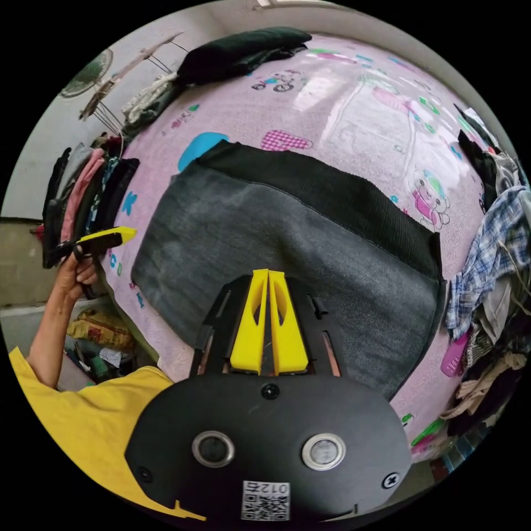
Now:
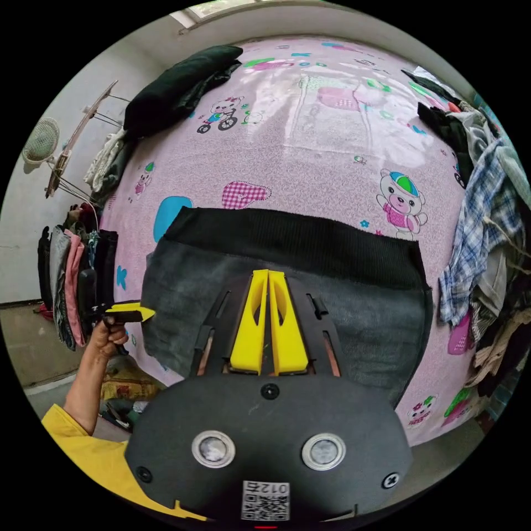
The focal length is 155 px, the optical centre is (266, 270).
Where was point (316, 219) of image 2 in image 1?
[351, 176]
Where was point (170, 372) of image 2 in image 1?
[146, 309]
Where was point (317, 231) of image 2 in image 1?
[350, 186]
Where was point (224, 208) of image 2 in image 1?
[261, 149]
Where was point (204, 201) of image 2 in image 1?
[242, 140]
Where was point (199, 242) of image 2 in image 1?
[227, 170]
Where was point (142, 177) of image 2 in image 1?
[183, 115]
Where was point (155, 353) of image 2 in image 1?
[140, 279]
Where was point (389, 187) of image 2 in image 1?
[421, 180]
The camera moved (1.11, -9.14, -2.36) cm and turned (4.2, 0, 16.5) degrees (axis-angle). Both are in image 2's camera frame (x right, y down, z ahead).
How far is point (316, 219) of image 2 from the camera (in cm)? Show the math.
Match in image 1: (351, 176)
Lens distortion: too large to triangulate
Depth by eye ≈ 24.8 cm
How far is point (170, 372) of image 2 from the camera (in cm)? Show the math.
Match in image 1: (146, 309)
Lens distortion: too large to triangulate
Depth by eye ≈ 37.9 cm
